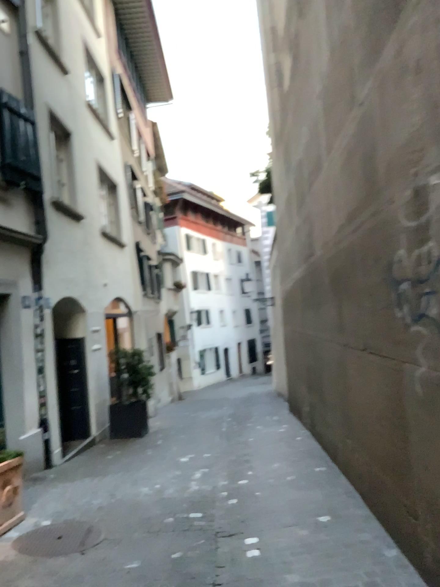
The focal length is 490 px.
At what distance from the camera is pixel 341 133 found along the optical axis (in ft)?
12.9

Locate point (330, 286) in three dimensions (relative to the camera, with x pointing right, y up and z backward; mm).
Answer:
(1083, 5, -4801)

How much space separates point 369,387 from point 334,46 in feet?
8.83

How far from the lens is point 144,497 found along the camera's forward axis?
186 inches

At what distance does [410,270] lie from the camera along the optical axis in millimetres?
2479

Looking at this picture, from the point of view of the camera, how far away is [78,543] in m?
3.69

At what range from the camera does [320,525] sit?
3623 millimetres

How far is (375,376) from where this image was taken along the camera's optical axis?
3340mm

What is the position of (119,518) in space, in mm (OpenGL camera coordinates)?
(-850, -1966, -4188)

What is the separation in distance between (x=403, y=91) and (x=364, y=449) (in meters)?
2.63

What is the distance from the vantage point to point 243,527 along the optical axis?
3.74 metres

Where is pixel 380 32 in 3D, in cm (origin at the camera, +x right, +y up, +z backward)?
(90, 141, -273)

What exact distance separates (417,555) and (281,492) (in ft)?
6.13

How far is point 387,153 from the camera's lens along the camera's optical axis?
272 cm

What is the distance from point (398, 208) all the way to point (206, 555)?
2.54 m

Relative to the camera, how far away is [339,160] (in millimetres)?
4062
